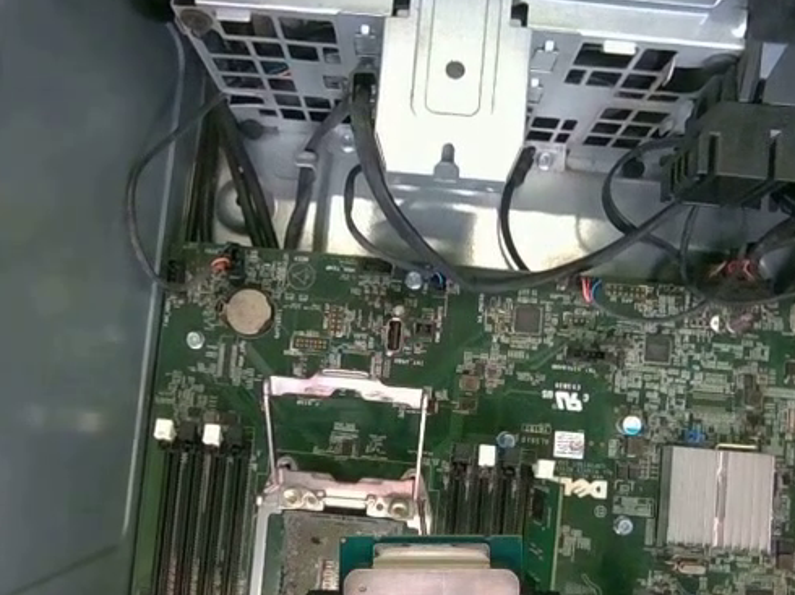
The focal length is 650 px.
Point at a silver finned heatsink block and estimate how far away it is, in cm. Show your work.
Location: (717, 498)
Opposite edges: (660, 495), (773, 502)
Apparent size = √((773 - 660)² + (502 - 495)²) = 113 px
Real size ≈ 4.6 cm
Distance from the camera = focal length · real size / apparent size = 650 · 4.6 / 113 = 26.5 cm
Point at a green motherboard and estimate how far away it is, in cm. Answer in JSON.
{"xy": [612, 394], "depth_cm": 28.2}
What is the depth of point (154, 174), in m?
0.270
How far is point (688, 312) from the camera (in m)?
0.278
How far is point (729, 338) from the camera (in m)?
0.283
